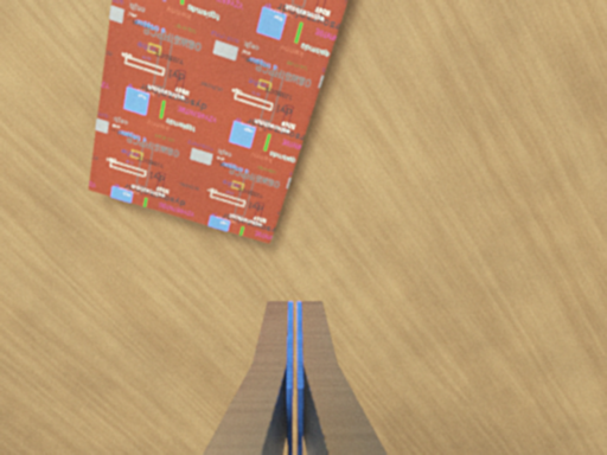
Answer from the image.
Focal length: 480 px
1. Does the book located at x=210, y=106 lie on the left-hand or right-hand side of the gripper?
left
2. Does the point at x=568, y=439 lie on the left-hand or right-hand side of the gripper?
right
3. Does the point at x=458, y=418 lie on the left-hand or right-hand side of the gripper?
right
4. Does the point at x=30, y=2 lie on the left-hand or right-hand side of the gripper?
left
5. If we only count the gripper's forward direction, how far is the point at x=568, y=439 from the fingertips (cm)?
approx. 20.8 cm
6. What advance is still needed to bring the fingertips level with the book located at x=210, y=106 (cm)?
approx. 20.3 cm
